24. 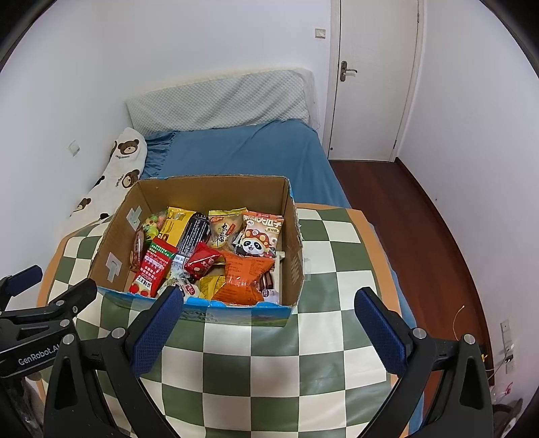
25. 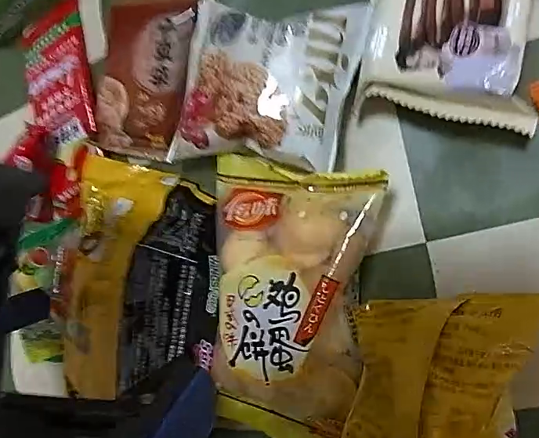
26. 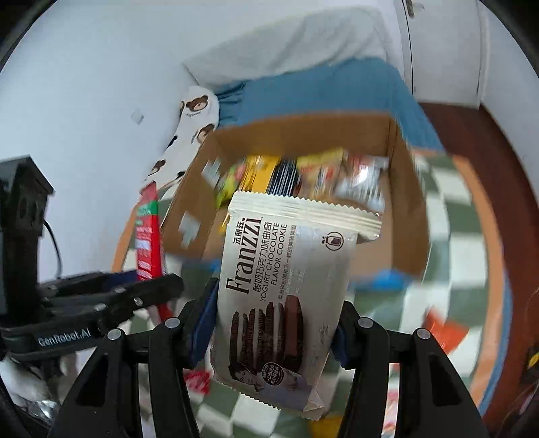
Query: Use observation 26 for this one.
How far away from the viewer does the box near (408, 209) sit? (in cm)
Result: 22.8 cm
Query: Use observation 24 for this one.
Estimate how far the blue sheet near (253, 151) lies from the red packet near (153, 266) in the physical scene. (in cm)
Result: 92.9 cm
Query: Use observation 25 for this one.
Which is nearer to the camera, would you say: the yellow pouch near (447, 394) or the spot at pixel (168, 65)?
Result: The yellow pouch near (447, 394)
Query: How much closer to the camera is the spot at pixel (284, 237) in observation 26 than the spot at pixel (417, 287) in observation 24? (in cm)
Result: 98.6 cm
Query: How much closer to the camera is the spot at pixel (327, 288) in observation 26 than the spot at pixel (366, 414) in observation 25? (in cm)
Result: 9.5 cm
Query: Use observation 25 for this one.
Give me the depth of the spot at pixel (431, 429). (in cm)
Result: 14.0 cm
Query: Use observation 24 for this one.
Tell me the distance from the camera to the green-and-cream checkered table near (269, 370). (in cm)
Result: 29.8 cm
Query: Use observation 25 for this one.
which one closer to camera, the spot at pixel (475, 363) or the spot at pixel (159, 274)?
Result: The spot at pixel (475, 363)
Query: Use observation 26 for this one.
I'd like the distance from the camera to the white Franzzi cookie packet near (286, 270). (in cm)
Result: 8.6 cm
